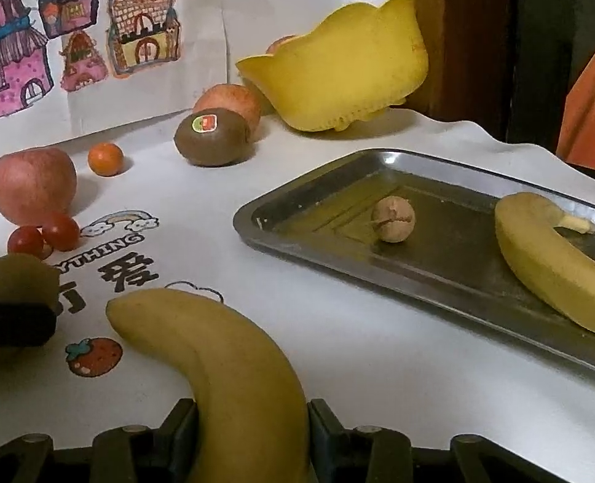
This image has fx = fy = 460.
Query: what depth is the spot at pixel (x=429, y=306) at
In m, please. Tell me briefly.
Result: 0.231 m from the camera.
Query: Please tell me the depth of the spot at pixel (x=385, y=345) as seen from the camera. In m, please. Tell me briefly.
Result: Looks like 0.205 m.
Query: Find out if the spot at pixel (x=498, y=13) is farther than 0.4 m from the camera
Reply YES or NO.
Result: YES.
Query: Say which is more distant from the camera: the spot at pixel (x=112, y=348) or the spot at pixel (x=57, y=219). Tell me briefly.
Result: The spot at pixel (x=57, y=219) is more distant.
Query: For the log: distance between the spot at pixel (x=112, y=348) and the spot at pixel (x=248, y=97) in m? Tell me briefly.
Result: Roughly 0.304 m.
